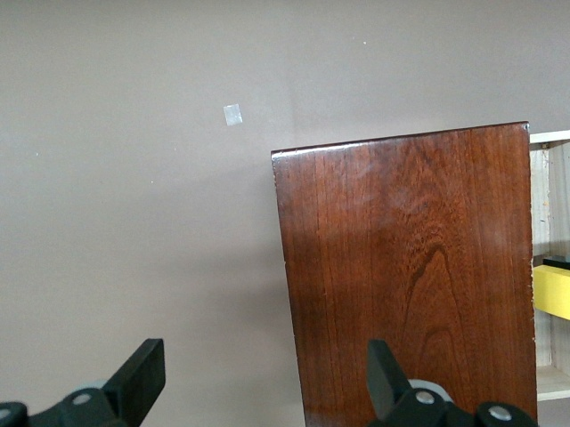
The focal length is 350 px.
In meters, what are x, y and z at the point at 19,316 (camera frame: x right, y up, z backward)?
(-0.450, -0.166, -0.573)

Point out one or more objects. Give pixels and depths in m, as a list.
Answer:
- block (551, 291): 0.400 m

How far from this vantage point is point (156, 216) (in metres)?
0.55

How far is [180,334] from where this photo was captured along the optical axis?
22.82 inches

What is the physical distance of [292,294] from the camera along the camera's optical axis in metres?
0.36

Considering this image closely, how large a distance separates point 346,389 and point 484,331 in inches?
6.29

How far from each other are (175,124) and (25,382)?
1.680ft

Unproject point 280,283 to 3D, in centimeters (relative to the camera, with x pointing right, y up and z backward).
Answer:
(-1.1, -10.9, -56.9)

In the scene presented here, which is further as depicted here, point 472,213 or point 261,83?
point 261,83

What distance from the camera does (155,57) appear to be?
52.2cm

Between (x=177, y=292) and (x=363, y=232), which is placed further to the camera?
(x=177, y=292)

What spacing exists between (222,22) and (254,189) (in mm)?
257

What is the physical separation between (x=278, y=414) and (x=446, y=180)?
19.41 inches

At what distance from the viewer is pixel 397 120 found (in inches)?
21.20

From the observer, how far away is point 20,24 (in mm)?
515

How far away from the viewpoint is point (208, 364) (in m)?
0.59

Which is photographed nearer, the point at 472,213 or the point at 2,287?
the point at 472,213

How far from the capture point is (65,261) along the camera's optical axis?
56.2 centimetres
